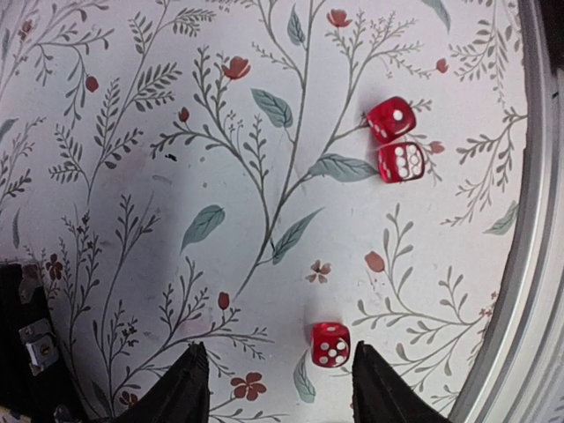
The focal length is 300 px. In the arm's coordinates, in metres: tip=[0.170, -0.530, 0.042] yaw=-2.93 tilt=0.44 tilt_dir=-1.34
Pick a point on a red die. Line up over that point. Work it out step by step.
Red die: pixel (330, 337)
Where the gripper would land: (281, 320)
Gap right in the image ≈ 0.020 m
Gap up in the image ≈ -0.002 m
Image right, in the arm's axes = (cos(yaw), sin(yaw)) = (cos(-2.93), sin(-2.93)) = (-0.978, -0.210)
Image up, in the arm's axes = (-sin(yaw), cos(yaw)) = (0.210, -0.978)
Move = gap right * image right + gap up * image up = 0.020 * (-0.978, -0.210) + (-0.002) * (0.210, -0.978) = (-0.020, -0.002) m
Goal = tip + move = (0.170, -0.530) + (-0.020, -0.002) = (0.150, -0.532) m
Length of the move = sqrt((-0.020)^2 + (-0.002)^2) = 0.02010 m
Already lined up (within 0.02 m)? 0.02010 >= 0.02, so no
